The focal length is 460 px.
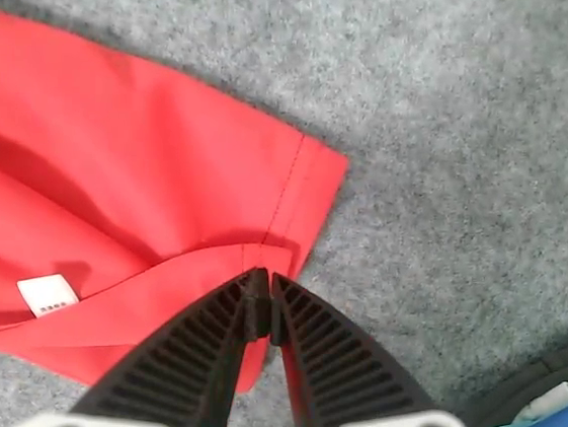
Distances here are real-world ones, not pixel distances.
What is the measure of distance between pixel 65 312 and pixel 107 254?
0.086 ft

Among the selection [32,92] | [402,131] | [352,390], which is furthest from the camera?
[402,131]

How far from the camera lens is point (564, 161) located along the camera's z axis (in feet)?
0.590

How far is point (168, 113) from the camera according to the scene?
153mm

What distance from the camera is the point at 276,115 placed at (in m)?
0.169

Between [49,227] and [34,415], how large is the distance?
9.3 centimetres

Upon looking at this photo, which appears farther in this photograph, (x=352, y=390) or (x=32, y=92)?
(x=32, y=92)

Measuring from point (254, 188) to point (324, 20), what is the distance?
0.064m

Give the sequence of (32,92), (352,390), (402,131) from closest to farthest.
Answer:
(352,390) < (32,92) < (402,131)

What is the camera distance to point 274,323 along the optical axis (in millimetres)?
120

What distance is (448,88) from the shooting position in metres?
0.170

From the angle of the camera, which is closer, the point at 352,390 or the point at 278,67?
the point at 352,390

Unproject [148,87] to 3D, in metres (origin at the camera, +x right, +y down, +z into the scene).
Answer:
(-0.044, -0.041, 0.150)

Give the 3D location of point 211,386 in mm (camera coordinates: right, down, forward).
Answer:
(-14, 33, 89)

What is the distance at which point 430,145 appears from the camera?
17.5cm

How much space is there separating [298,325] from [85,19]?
12.4 centimetres

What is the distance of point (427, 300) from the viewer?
193 millimetres

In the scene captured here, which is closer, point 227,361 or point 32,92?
point 227,361

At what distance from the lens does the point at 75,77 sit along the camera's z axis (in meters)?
0.146

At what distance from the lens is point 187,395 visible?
8.6 centimetres

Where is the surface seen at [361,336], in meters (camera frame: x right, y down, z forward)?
(0.017, 0.027, 0.101)

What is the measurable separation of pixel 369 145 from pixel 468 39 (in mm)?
52

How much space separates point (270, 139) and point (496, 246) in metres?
0.105
